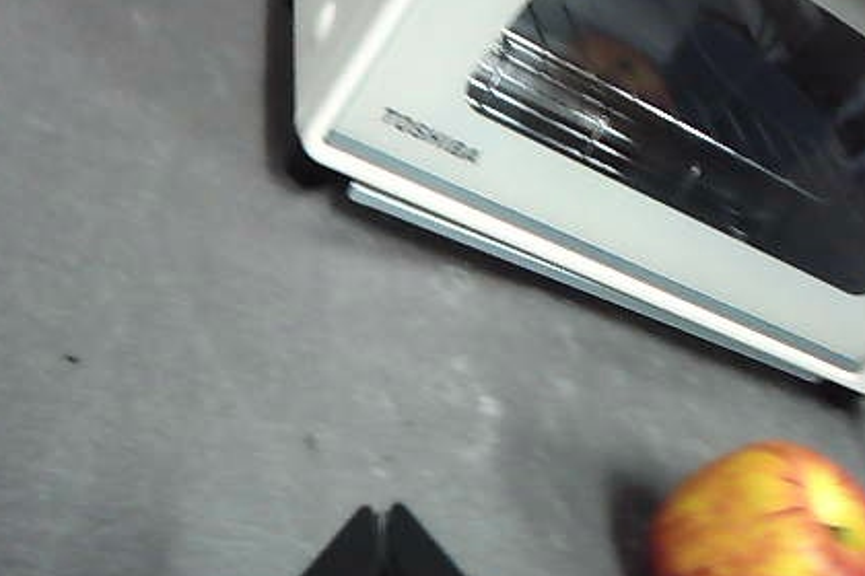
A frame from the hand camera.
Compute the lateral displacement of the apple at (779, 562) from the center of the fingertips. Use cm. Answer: 12 centimeters to the right.
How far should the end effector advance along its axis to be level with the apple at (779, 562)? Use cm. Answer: 13 centimeters.
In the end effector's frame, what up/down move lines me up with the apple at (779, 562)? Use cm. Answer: 10 centimeters down.
